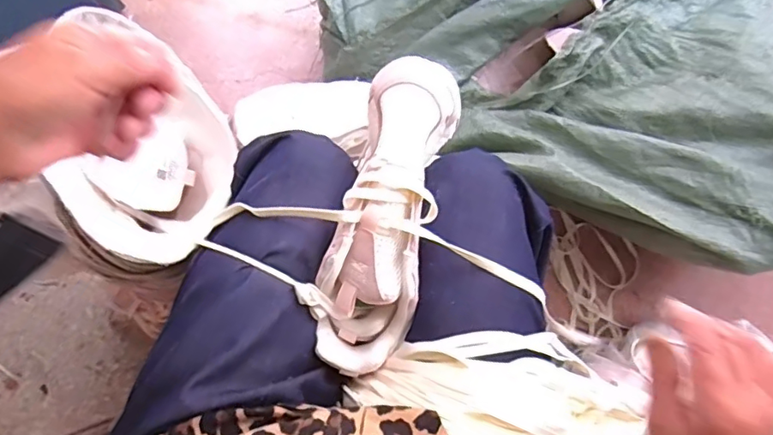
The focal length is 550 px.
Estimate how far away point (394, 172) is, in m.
0.422
